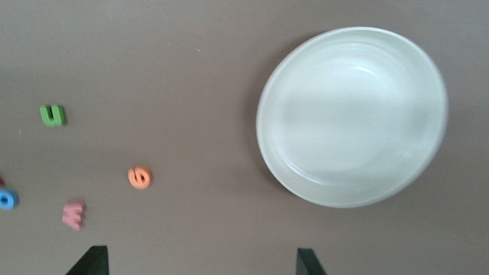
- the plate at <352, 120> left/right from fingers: Right: 15.5 cm.
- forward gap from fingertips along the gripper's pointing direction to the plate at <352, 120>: 20.5 cm.
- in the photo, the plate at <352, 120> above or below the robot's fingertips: Above.
